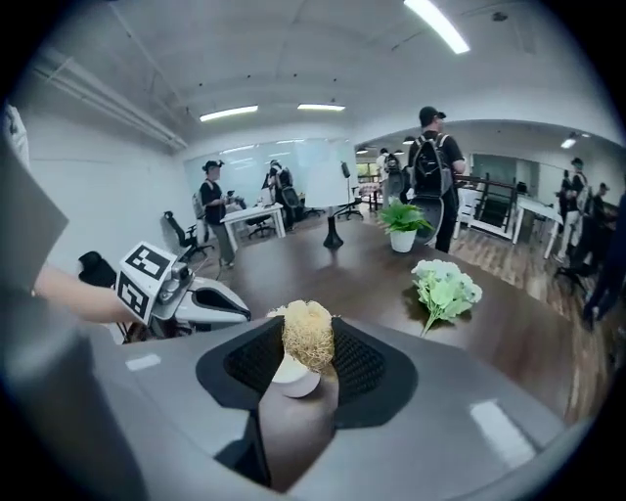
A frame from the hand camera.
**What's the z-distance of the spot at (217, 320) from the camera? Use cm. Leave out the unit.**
16.1

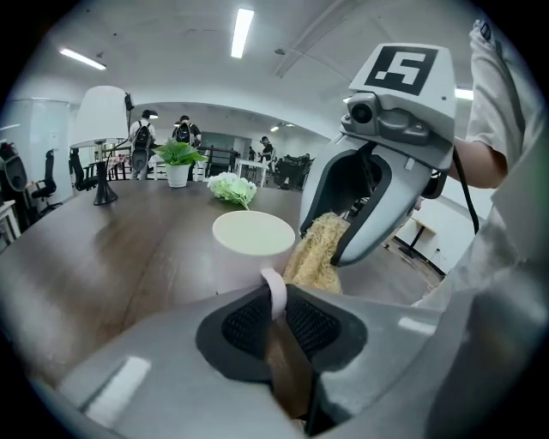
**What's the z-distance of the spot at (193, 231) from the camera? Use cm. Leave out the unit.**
24.0

